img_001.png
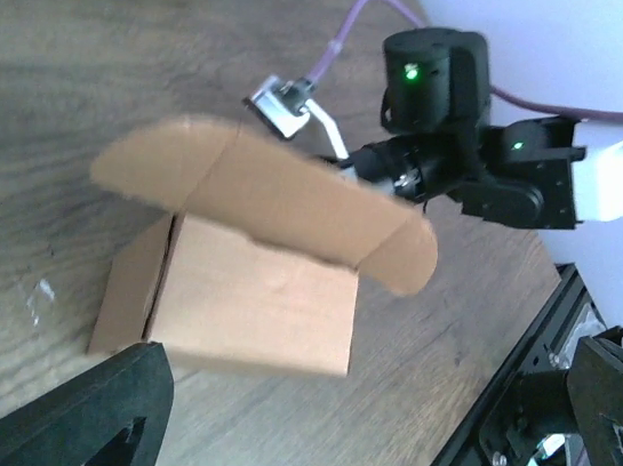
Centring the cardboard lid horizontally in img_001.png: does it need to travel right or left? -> Right.
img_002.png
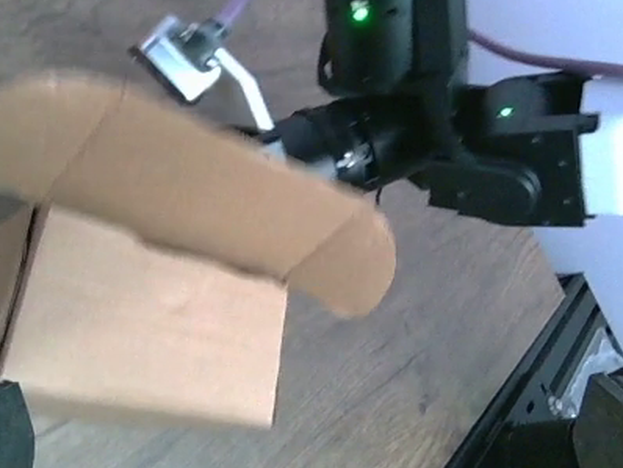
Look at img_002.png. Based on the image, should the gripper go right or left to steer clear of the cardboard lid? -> Right.
